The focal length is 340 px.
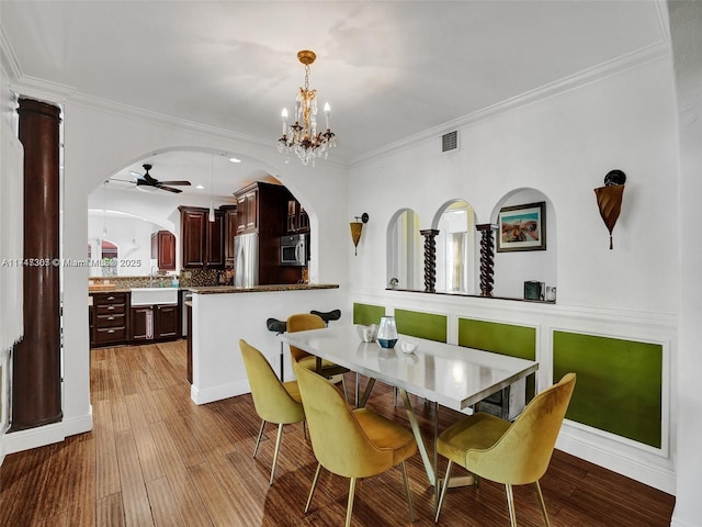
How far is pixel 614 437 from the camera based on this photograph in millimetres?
2367

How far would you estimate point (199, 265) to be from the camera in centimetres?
691

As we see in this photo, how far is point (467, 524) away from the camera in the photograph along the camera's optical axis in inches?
73.5

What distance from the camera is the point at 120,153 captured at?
3.06 metres

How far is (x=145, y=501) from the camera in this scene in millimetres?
2018

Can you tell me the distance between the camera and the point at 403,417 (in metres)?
3.12

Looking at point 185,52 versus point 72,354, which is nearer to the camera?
point 185,52

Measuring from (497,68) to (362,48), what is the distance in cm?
100

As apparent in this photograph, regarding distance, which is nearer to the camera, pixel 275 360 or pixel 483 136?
pixel 483 136

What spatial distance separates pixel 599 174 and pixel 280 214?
4309mm

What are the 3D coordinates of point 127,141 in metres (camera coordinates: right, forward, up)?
(-2.02, 3.11, 1.11)

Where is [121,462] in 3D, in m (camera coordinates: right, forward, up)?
(-1.61, 2.41, -1.39)

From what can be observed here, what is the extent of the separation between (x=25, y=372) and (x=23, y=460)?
607mm

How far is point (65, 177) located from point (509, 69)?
3537mm

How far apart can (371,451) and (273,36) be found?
2.36 meters

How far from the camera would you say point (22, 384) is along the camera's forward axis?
2594mm

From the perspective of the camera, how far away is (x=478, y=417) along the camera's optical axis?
2.07m

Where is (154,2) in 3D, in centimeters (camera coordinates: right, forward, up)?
(-104, 182, 137)

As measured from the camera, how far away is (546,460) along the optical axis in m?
1.62

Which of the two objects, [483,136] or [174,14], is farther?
[483,136]

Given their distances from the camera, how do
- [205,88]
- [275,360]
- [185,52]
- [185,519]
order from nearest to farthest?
[185,519] → [185,52] → [205,88] → [275,360]

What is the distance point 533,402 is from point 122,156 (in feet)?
11.8

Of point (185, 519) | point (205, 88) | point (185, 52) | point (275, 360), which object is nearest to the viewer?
point (185, 519)
